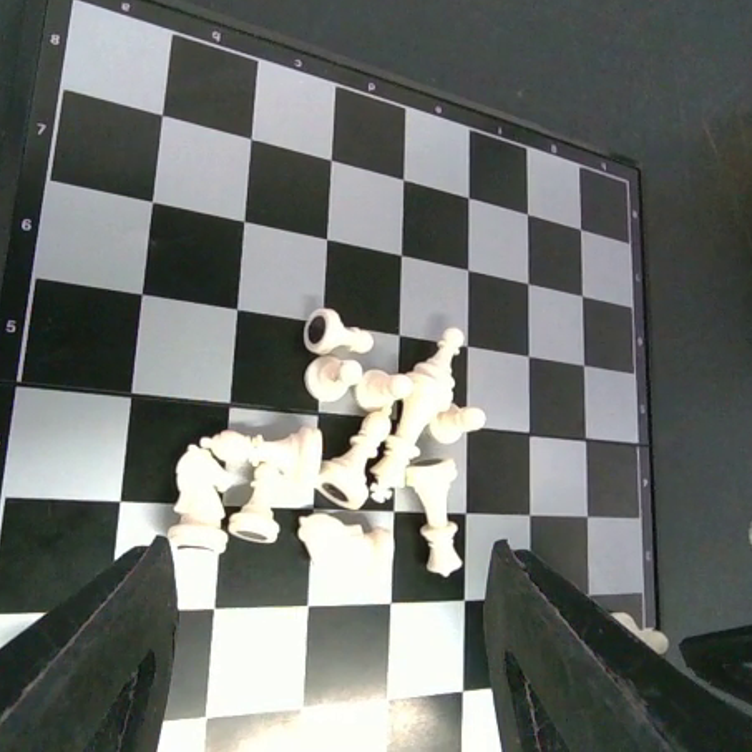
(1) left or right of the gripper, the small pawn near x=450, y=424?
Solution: right
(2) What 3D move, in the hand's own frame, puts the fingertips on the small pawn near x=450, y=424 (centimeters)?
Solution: right 4.2 / down 5.5 / forward 13.5
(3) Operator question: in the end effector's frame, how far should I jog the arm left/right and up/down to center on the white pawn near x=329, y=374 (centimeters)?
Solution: left 0.2 / down 2.9
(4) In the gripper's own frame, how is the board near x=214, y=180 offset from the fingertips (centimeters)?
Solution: left 4.2 / up 3.0 / forward 15.5
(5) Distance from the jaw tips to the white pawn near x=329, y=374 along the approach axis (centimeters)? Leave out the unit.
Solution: 12.4
